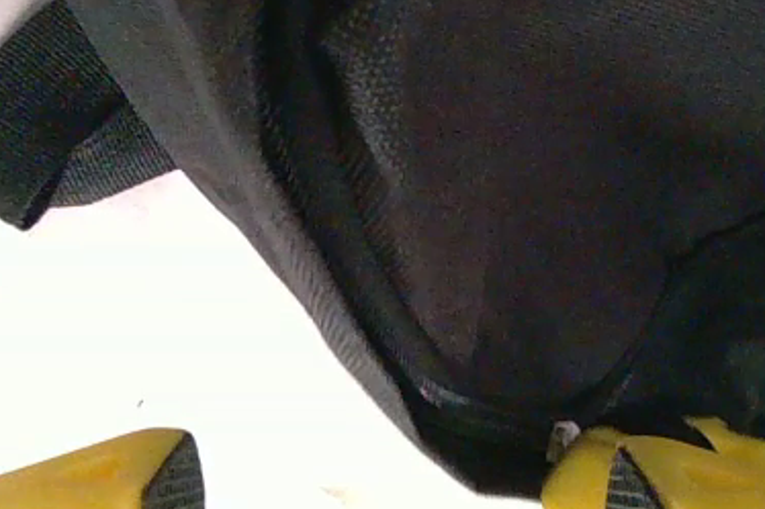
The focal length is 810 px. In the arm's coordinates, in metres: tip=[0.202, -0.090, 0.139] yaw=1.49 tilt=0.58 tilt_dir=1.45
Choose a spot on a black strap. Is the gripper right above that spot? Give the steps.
Black strap: pixel (64, 140)
Where the gripper would land: (121, 128)
Error right in the picture ~ -0.012 m
Error up in the picture ~ -0.002 m
Picture right, in the arm's axes = (cos(yaw), sin(yaw)) = (cos(1.49), sin(1.49)) = (0.081, 0.997)
Picture up, in the arm's axes = (-sin(yaw), cos(yaw)) = (-0.997, 0.081)
Move = error right * picture right + error up * picture up = -0.012 * (0.081, 0.997) + (-0.002) * (-0.997, 0.081) = (0.001, -0.012) m
Target = tip + move = (0.202, -0.090) + (0.001, -0.012) = (0.203, -0.102) m
Length of the move = sqrt(0.001**2 + (-0.012)**2) = 0.012 m
Lined up (within 0.02 m)? 0.012 < 0.02, so yes
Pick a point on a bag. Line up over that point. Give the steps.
Bag: pixel (340, 9)
Where the gripper would land: (121, 128)
Error right in the picture ~ 0.003 m
Error up in the picture ~ 0.050 m
Picture right, in the arm's axes = (cos(yaw), sin(yaw)) = (cos(1.49), sin(1.49)) = (0.081, 0.997)
Picture up, in the arm's axes = (-sin(yaw), cos(yaw)) = (-0.997, 0.081)
Move = error right * picture right + error up * picture up = 0.003 * (0.081, 0.997) + 0.050 * (-0.997, 0.081) = (-0.050, 0.007) m
Target = tip + move = (0.202, -0.090) + (-0.050, 0.007) = (0.152, -0.083) m
Length of the move = sqrt((-0.050)**2 + 0.007**2) = 0.050 m
Lined up before the move (within 0.02 m)? 0.050 >= 0.02, so no
